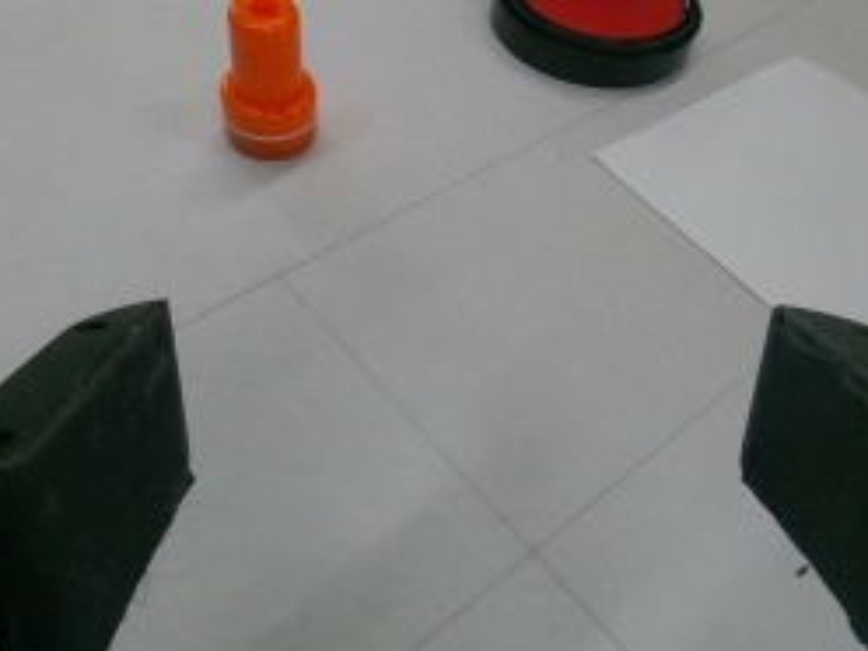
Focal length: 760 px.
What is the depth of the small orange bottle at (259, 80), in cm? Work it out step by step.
Physical size: about 2.2 cm
Edge pixels: (225, 80), (309, 80)
Size in pixels = 309 - 225 = 84 px
Distance = focal length * physical size / size in pixels = 760 * 2.2 / 84 = 19.9 cm
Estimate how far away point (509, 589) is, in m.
0.151
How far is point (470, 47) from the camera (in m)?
0.246
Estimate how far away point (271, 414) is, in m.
0.167
